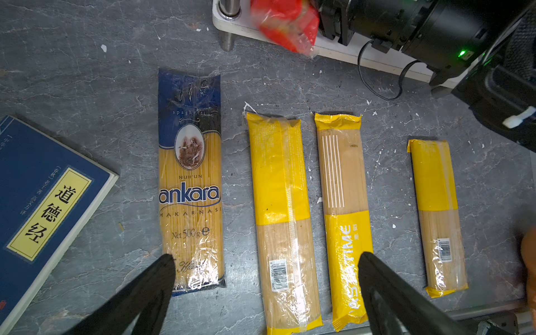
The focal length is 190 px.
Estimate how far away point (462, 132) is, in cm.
43.0
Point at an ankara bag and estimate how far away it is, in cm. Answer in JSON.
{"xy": [190, 179], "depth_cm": 23.9}
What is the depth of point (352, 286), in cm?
28.0
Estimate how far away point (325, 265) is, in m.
0.31
